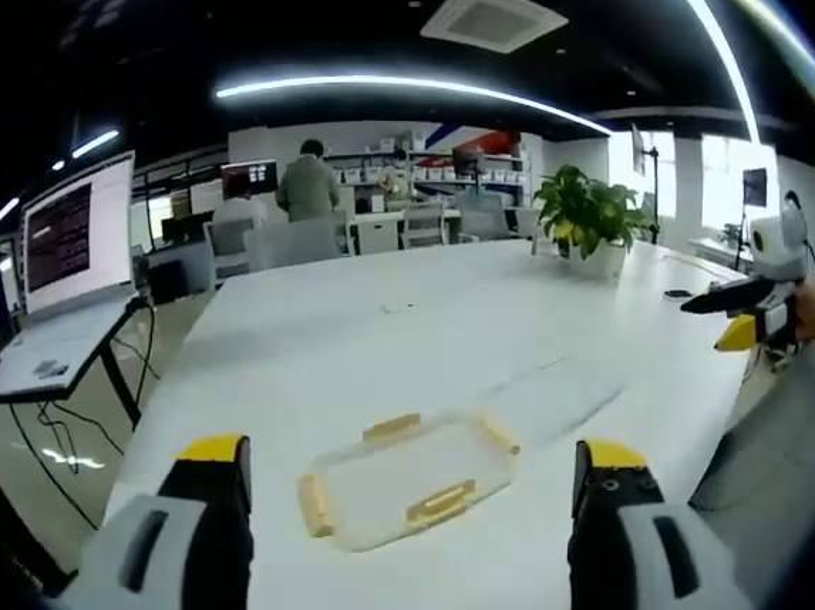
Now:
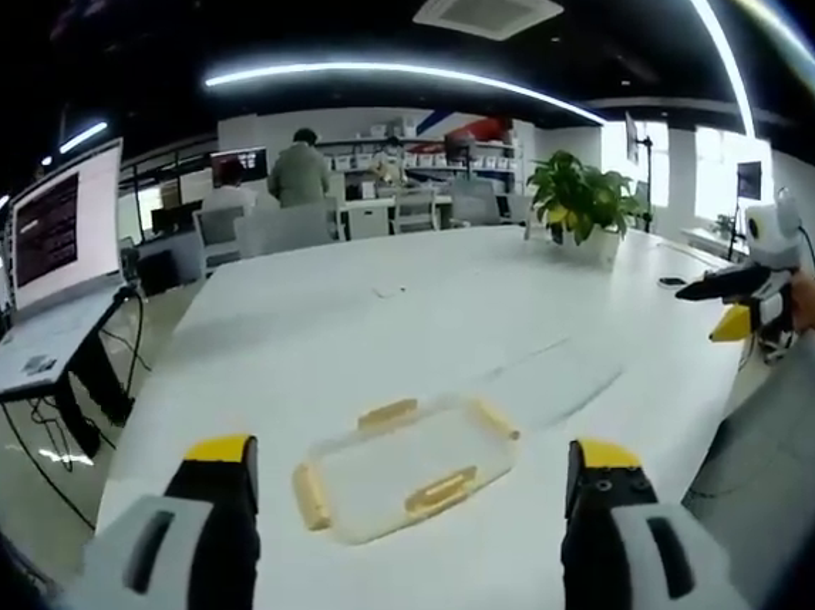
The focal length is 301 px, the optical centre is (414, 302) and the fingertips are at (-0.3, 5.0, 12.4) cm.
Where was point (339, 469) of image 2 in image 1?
[343, 479]
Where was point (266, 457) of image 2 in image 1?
[269, 465]
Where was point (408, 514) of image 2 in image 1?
[409, 523]
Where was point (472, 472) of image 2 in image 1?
[472, 485]
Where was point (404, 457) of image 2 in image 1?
[407, 469]
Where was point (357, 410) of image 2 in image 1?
[363, 424]
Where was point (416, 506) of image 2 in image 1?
[417, 516]
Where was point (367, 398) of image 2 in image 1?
[372, 414]
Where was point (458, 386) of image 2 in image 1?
[462, 401]
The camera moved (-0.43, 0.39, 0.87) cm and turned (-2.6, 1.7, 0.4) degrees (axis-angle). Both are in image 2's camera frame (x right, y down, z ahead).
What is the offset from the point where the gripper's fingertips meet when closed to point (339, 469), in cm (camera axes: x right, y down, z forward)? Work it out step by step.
Same point in image 1: (343, 479)
Lens distortion: too large to triangulate
Estimated depth ≈ 23.5 cm
Right of the camera ≈ -6.7 cm
Down from the camera ≈ 15.0 cm
Offset = (right, down, depth) - fingertips = (-6.7, 15.0, 23.5) - (-0.3, 5.0, 12.4) = (-6.4, 10.0, 11.1) cm
Between the fingers? no
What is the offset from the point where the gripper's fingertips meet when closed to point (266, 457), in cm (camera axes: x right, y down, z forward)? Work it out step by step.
Same point in image 1: (269, 465)
Lens distortion: too large to triangulate
Estimated depth ≈ 24.0 cm
Right of the camera ≈ -14.4 cm
Down from the camera ≈ 15.1 cm
Offset = (right, down, depth) - fingertips = (-14.4, 15.1, 24.0) - (-0.3, 5.0, 12.4) = (-14.1, 10.1, 11.6) cm
Between the fingers? no
